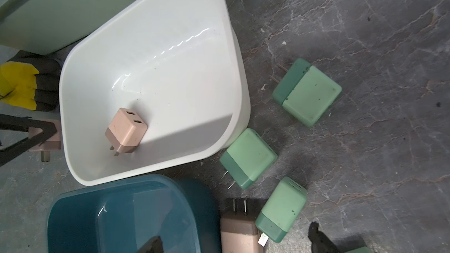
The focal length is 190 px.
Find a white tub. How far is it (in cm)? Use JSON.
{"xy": [159, 63], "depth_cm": 26.5}
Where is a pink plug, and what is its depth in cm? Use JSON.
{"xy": [127, 128], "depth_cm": 25.3}
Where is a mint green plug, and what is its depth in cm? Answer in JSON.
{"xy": [307, 92], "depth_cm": 16.6}
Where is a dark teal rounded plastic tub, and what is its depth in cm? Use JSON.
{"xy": [103, 220], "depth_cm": 30.5}
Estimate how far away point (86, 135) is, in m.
0.263
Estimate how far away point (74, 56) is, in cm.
23.8
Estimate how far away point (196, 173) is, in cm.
23.9
